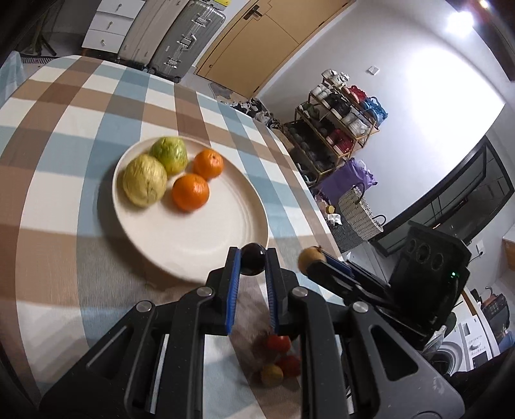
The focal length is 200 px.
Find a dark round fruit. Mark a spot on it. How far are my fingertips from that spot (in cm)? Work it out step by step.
Where the fingertips would meet: pixel (252, 253), depth ≈ 13.1 cm
Dark round fruit: pixel (253, 263), depth ≈ 15.0 cm
Forward = object depth - fingertip depth = 15.0 - 13.1 = 1.9 cm
Right of the fingertips ≈ 0.1 cm
Down from the fingertips ≈ 1.4 cm
Total distance = √(forward² + right² + down²) = √(1.9² + 0.1² + 1.4²) = 2.4 cm
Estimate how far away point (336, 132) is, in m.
1.887
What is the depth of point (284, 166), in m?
0.652
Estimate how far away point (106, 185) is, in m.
0.212
